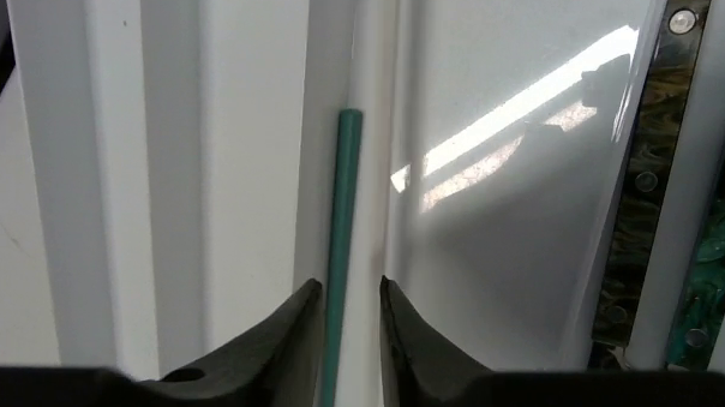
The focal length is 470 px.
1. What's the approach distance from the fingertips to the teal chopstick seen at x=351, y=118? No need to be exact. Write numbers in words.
Seven centimetres
